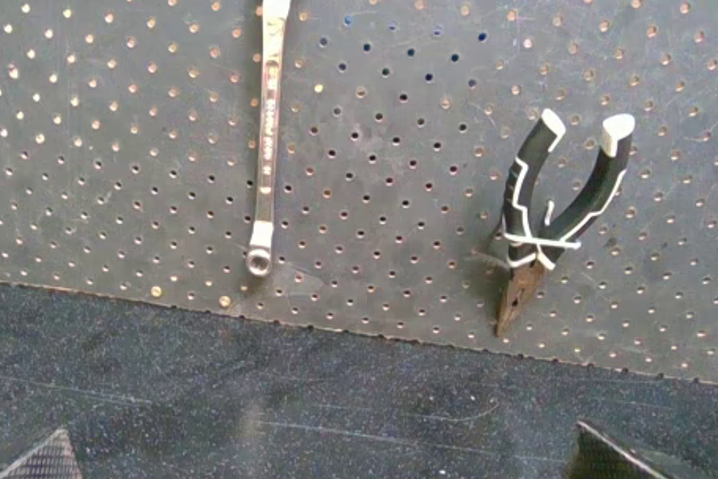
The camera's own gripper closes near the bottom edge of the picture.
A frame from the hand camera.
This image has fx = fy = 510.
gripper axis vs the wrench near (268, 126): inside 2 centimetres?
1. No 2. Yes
1
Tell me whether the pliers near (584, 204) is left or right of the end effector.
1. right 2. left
1
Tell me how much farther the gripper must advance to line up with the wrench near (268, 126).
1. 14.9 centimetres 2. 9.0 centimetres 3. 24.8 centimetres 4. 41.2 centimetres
3
